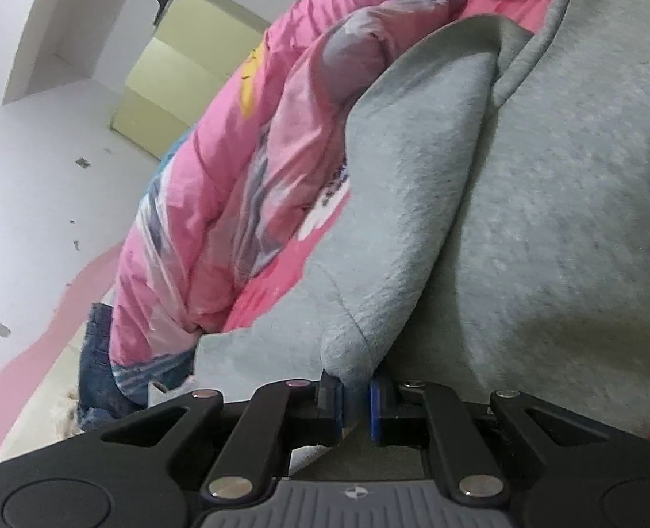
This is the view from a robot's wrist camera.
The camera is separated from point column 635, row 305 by 10.1 centimeters.
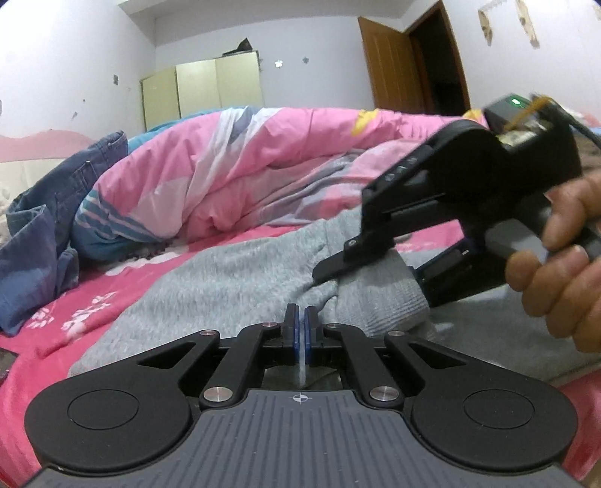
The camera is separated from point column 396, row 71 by 212.0 centimeters.
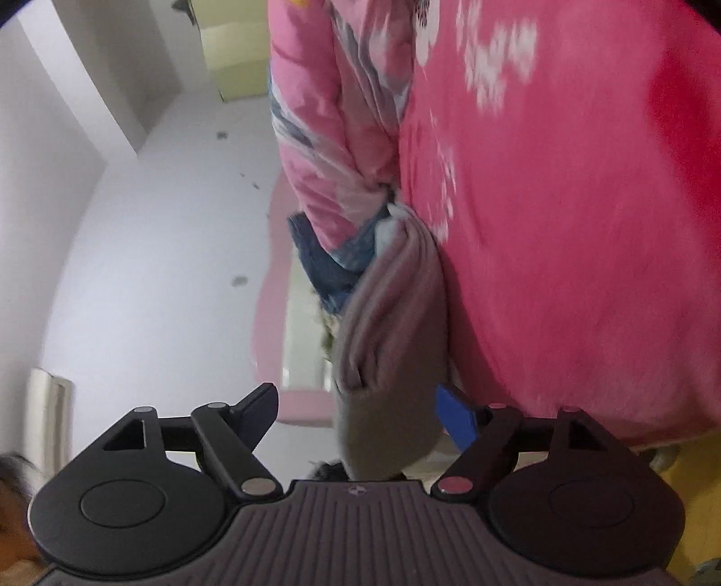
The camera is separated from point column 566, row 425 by 7.1 centimeters.
